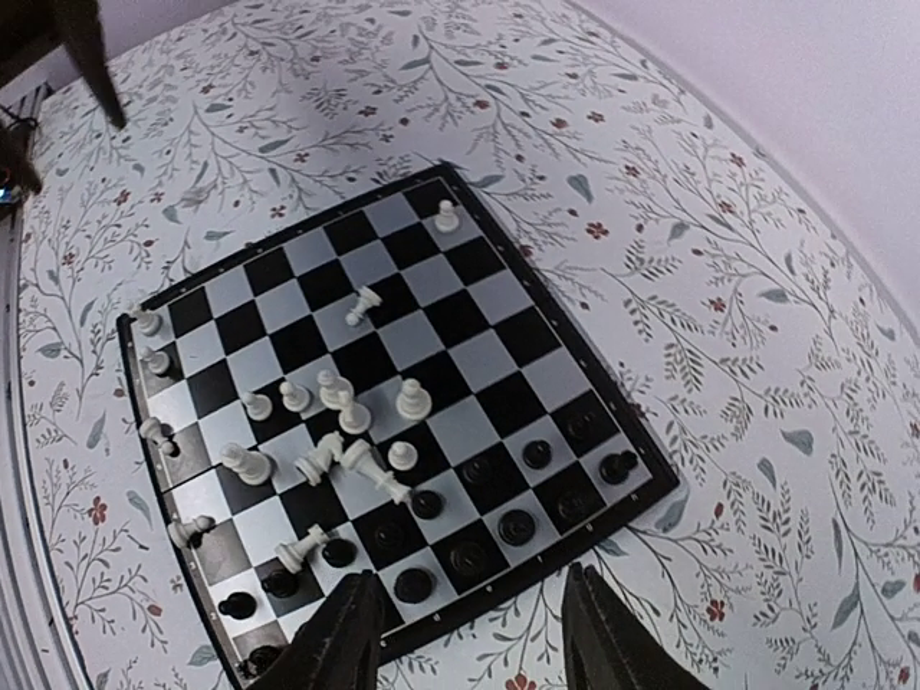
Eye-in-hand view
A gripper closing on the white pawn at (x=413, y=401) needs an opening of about 19 mm.
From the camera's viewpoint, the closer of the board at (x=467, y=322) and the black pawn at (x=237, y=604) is the black pawn.
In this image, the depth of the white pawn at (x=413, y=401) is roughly 265 mm.
